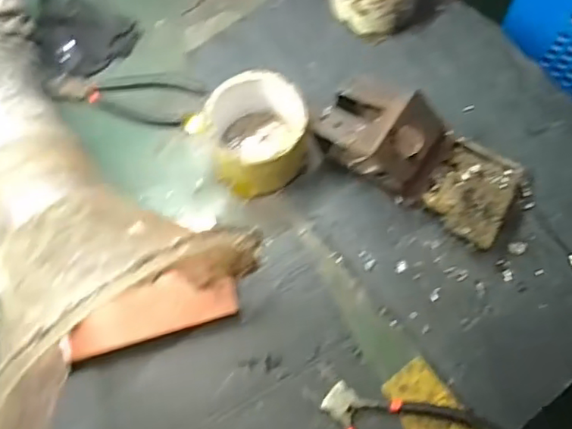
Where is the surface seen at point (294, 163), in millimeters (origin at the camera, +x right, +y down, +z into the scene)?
(7, -45, 509)

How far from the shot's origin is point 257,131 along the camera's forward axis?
537 mm

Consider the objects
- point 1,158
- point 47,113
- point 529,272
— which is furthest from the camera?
point 529,272

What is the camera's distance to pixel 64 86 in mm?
541

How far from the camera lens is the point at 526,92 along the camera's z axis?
53.3 cm

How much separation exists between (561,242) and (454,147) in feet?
0.399

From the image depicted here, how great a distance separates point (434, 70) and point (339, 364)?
11.37 inches

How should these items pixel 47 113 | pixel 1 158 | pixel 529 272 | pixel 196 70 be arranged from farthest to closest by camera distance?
pixel 196 70 > pixel 529 272 > pixel 47 113 > pixel 1 158

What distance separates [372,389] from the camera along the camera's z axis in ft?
1.512

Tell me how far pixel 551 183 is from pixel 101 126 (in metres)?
0.413

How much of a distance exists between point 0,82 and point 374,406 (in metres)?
0.383

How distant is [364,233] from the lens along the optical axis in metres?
0.509

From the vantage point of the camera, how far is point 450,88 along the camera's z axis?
0.546m

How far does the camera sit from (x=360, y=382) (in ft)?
1.519

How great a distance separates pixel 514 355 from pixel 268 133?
28.4 cm

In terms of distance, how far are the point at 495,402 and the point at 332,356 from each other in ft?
0.432

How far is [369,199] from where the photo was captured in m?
0.519

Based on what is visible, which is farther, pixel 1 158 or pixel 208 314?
pixel 208 314

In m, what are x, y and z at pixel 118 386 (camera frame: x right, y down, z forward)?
(-0.134, 0.137, 0.464)

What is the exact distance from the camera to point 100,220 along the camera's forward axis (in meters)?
0.366

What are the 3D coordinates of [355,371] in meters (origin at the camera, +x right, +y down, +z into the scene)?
(0.056, 0.125, 0.467)

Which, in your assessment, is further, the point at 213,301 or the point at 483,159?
the point at 483,159

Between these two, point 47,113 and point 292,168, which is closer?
point 47,113
